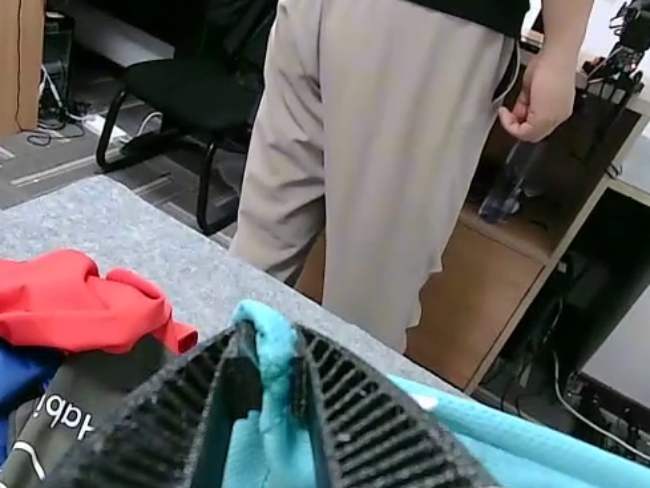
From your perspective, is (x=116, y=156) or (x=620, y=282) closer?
(x=620, y=282)

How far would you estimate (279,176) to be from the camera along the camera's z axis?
0.954 m

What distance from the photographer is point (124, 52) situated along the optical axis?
2559 mm

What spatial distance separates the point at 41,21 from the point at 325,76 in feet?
5.290

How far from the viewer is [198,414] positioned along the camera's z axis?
0.099 m

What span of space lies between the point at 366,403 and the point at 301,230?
916 millimetres

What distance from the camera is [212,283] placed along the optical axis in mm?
655

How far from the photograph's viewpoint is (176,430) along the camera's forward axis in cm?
9.5

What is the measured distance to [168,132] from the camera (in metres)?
2.288

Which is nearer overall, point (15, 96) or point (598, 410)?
point (598, 410)

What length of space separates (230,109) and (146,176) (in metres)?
0.460

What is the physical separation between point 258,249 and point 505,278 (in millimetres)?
547

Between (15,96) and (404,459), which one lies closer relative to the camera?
(404,459)

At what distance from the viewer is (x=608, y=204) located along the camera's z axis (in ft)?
4.435

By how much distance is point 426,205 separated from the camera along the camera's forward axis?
2.776 ft

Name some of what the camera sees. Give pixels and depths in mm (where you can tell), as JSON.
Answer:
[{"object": "red shirt", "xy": [48, 299]}, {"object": "black shirt", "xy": [88, 419]}, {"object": "black chair", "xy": [173, 95], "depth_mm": 1806}]

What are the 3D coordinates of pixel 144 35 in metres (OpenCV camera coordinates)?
(-0.760, -0.878, 2.500)

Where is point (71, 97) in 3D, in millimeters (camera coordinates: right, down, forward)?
(-1015, -585, 2371)
